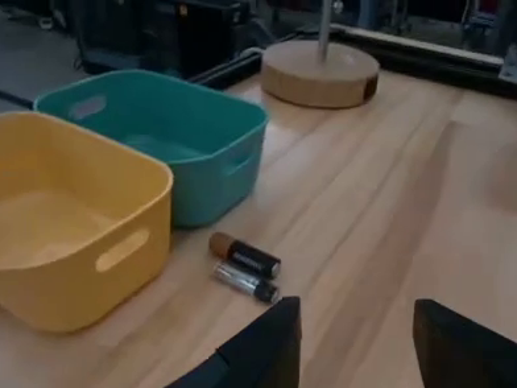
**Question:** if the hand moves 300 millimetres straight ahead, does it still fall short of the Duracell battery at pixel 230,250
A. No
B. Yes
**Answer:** A

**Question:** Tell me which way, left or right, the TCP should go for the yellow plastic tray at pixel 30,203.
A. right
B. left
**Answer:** B

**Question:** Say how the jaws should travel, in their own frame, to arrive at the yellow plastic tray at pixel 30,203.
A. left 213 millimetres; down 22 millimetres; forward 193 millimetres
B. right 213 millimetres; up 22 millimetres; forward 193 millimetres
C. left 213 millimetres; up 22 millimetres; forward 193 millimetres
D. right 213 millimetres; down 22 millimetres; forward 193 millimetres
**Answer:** A

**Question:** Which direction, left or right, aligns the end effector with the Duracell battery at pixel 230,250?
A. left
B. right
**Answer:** A

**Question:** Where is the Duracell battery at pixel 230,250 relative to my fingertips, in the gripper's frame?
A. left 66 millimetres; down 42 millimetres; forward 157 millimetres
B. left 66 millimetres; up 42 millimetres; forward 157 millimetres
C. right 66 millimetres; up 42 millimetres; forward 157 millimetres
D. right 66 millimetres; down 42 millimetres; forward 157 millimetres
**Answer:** A

